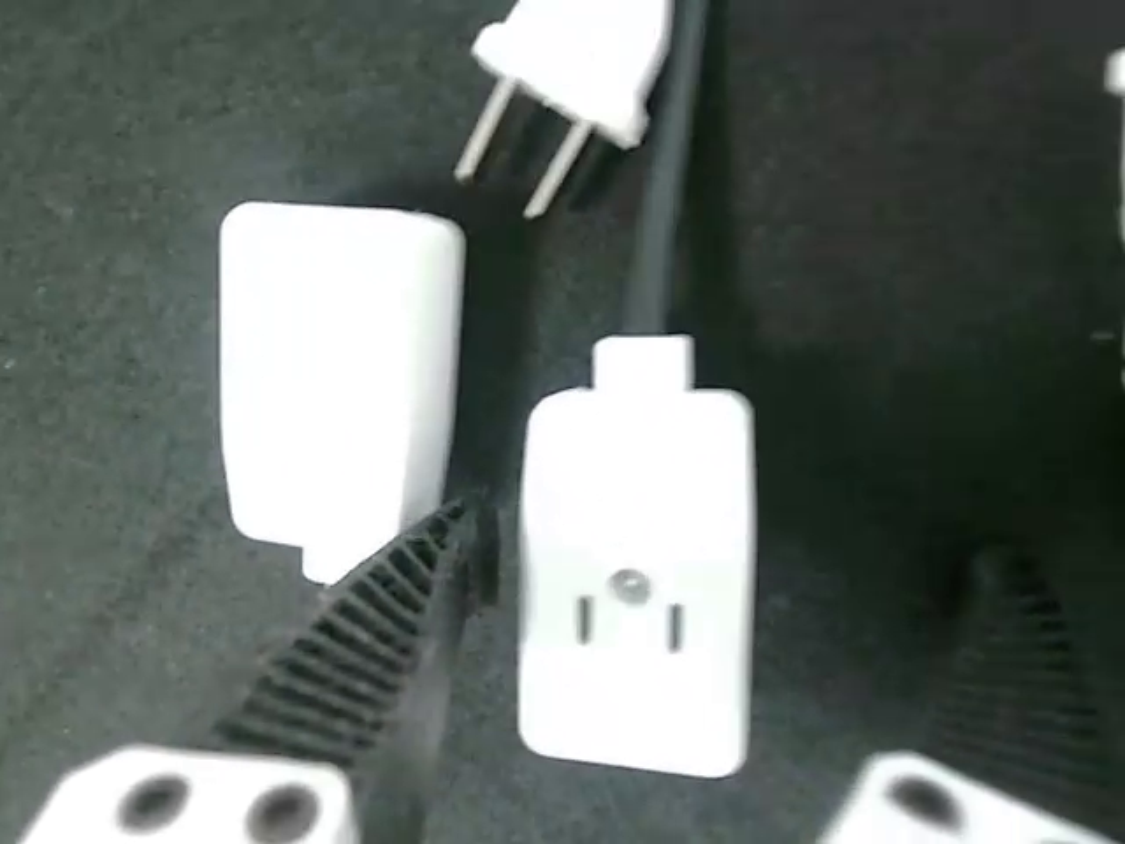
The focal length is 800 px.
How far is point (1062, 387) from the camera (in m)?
0.12
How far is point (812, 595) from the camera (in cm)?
14.0
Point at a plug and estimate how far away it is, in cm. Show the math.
Location: (638, 531)
Edges: (520, 554), (754, 557)
Apparent size = sqrt((754 - 520)^2 + (557 - 554)^2) = 234 px
True size ≈ 3.3 cm
Depth = focal length * true size / apparent size = 800 * 3.3 / 234 = 11.3 cm
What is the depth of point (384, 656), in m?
0.10
